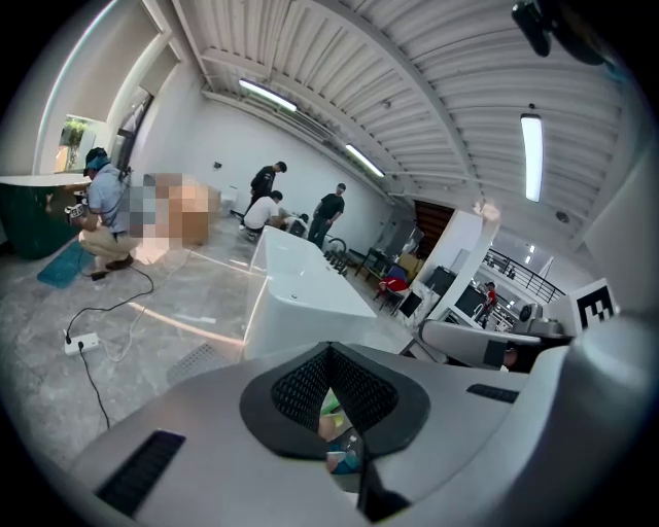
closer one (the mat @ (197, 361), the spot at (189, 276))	the mat @ (197, 361)
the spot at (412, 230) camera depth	375 cm
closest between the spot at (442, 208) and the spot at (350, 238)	the spot at (442, 208)
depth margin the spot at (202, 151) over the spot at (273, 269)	178 cm
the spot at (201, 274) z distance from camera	130 cm
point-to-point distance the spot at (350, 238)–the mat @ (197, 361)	499 cm
